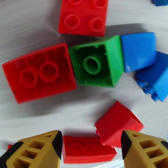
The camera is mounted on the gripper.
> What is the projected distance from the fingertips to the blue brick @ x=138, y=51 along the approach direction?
About 3.3 cm.
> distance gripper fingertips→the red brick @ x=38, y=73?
About 6.7 cm.
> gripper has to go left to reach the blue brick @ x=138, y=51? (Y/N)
N.
